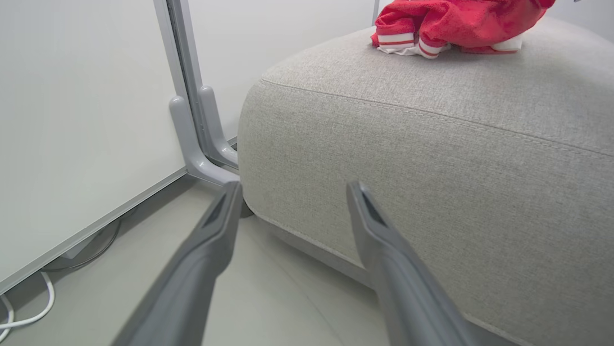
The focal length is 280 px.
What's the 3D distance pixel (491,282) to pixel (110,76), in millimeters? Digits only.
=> 615
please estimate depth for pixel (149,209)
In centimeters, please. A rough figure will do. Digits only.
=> 65
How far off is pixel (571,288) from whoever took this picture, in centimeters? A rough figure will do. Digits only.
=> 24
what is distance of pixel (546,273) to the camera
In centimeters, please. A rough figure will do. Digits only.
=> 24
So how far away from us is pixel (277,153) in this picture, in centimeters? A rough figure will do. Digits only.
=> 37
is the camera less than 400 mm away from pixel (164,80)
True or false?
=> False.
